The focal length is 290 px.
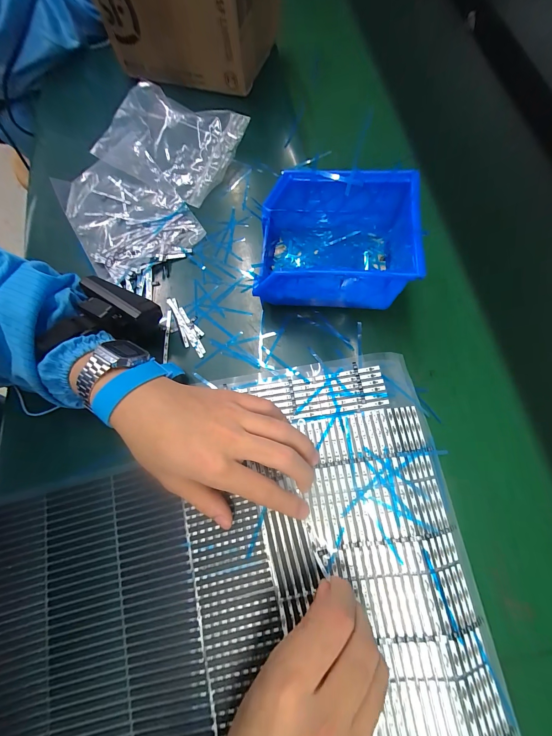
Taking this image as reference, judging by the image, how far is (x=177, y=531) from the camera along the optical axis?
245 millimetres

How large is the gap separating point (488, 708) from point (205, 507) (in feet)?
0.779

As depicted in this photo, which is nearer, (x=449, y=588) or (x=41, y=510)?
(x=449, y=588)

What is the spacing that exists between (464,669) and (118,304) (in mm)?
387

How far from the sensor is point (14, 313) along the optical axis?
0.216 m

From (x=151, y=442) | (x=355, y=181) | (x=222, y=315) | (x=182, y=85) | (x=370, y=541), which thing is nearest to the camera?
(x=151, y=442)

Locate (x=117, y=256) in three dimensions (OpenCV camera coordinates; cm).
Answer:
(-17.9, -12.8, 32.3)

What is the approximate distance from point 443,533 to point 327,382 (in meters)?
0.152

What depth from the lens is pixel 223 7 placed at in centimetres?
31.6

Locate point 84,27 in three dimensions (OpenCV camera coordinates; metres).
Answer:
(-0.293, -0.522, 0.432)

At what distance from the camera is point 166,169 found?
35.7 cm

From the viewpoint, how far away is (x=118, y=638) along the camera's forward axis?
22.8 cm

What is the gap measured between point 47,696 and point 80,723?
0.107 feet

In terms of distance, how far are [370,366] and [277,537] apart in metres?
0.171

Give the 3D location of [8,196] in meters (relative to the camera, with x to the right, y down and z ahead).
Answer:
(-0.775, -0.498, 0.820)

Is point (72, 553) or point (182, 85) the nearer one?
point (72, 553)

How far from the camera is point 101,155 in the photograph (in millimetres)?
379

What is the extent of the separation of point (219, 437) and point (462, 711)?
0.247 meters

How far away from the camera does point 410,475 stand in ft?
0.784

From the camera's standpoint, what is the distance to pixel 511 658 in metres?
0.213

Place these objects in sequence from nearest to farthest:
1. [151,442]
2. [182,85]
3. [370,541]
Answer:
[151,442]
[370,541]
[182,85]

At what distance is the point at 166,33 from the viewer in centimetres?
35.1
